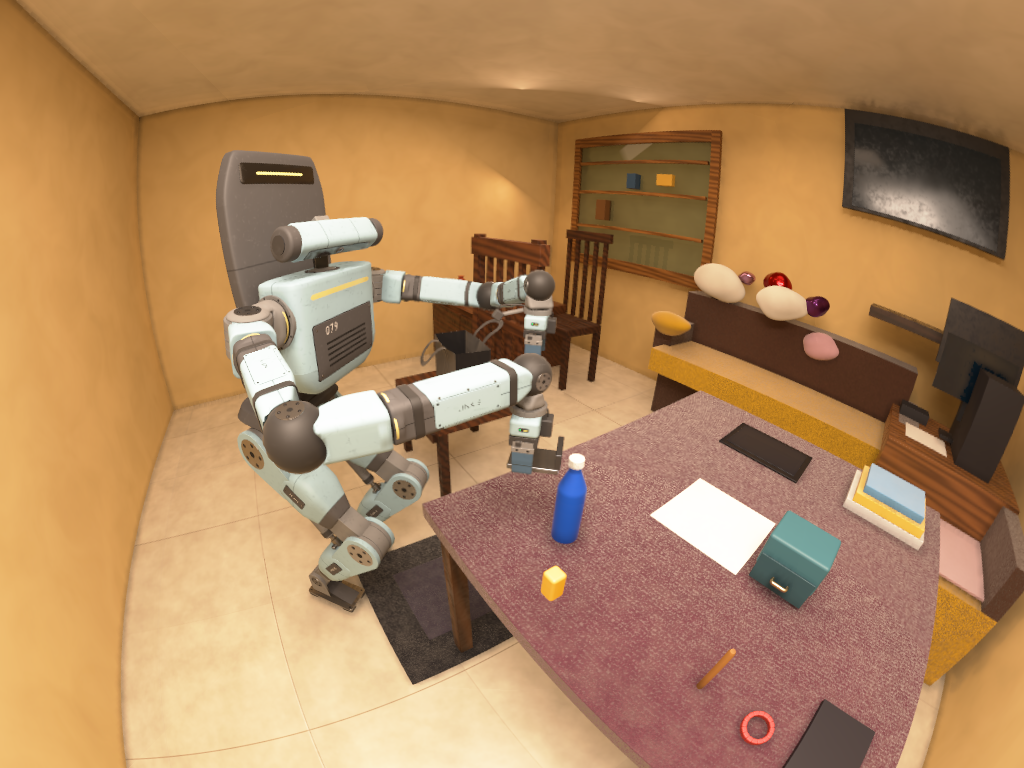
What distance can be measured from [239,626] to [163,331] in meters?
2.590

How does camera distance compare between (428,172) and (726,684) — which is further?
(428,172)

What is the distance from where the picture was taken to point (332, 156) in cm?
264.0

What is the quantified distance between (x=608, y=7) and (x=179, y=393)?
409.9cm

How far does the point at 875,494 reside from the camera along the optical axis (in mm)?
766

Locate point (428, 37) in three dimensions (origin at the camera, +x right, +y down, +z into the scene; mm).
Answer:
(-493, -2044, 1614)

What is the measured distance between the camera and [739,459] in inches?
43.76

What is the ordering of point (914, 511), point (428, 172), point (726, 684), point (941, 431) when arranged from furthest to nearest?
point (428, 172) → point (941, 431) → point (914, 511) → point (726, 684)

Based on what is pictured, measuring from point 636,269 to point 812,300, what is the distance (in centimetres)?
172.7

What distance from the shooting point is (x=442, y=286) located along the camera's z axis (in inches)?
48.71

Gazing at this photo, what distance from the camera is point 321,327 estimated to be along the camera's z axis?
0.883 m

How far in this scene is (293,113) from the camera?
89.88 inches

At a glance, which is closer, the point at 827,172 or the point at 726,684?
the point at 726,684

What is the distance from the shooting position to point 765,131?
201.3 centimetres

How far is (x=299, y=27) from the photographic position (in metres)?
1.212

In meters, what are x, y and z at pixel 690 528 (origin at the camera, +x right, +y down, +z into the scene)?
(0.438, 0.355, 0.841)

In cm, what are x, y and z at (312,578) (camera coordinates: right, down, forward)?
(-78.7, 76.7, 126.3)

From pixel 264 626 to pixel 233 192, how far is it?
1.523 m

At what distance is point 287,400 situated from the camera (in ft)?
1.597

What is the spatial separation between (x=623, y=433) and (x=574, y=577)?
2.069 ft

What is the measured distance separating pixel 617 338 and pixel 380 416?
11.737ft

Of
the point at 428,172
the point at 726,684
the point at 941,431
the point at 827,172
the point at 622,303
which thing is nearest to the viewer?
the point at 726,684

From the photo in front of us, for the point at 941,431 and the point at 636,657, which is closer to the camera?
the point at 636,657
